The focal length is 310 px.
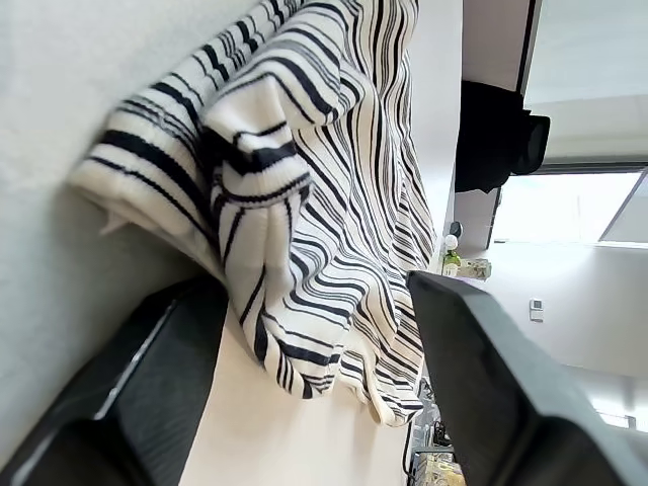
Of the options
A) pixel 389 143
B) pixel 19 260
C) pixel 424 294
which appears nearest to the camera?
pixel 19 260

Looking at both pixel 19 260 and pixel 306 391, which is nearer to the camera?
pixel 19 260

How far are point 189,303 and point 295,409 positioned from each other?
0.291ft

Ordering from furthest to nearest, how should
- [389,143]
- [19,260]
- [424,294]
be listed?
[389,143] > [424,294] > [19,260]

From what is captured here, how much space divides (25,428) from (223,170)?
62 millimetres

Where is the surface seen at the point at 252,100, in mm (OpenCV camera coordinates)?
(-14, -33, 63)

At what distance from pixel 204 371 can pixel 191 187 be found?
44mm

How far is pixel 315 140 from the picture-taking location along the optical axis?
10.4 cm

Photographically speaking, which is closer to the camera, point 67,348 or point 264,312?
point 67,348

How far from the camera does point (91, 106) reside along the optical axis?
0.198 ft

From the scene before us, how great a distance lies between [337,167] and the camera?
125mm

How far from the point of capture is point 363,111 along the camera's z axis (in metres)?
0.135

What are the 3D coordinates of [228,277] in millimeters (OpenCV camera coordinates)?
(-23, 4, 76)

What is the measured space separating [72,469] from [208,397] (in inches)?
1.30

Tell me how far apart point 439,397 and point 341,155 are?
3.71 inches

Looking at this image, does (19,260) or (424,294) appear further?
(424,294)

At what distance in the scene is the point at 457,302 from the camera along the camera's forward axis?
2.69 inches

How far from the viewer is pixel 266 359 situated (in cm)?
9.2

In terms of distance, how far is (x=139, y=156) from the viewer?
0.197 feet

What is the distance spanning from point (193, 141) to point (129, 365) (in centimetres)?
4.6

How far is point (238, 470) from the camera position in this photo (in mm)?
104

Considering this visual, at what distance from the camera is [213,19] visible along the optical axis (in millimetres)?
78

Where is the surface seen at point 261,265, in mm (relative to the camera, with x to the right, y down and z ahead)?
(-14, 1, 73)
